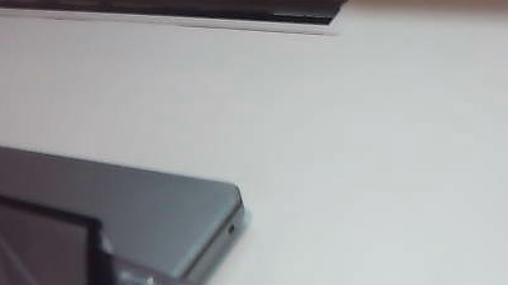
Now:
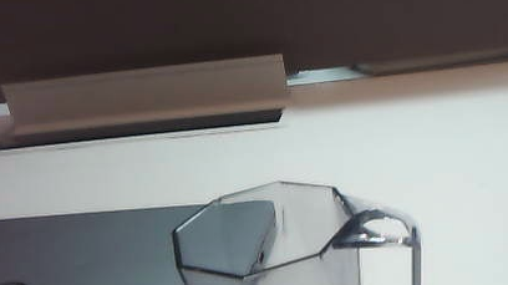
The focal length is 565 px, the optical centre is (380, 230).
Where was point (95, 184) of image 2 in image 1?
[65, 83]
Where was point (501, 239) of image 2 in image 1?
out of view
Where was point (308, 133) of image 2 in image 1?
[361, 51]
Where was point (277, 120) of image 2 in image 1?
[330, 19]
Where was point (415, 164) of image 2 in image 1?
[495, 147]
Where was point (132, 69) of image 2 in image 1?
out of view
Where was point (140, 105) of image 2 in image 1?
out of view
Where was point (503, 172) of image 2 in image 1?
out of view
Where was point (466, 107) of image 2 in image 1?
out of view
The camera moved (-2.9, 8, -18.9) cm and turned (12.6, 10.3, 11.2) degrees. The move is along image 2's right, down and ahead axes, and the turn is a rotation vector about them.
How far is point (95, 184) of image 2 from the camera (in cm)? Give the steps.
In image 1: (65, 83)
Lens distortion: small
Corrected for the turn = (65, 83) rotated by (-12.6, -10.3, -11.2) degrees = (-89, 280)
Parallax in x = -89 - 95 = -184 px
Pixels from centre = -89 - 380 = -469 px
Depth = (focal length * move right - pixels from centre * move ahead) / parallax = (565 * (-2.9) - (-469) * (-18.9)) / (-184) = (-1638.5 - 8864.1) / (-184) = -10502.6 / (-184) = 57.1 cm
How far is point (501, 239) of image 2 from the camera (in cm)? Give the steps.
In image 1: out of view, so can't triangulate
Depth by eye ~ 40.4 cm
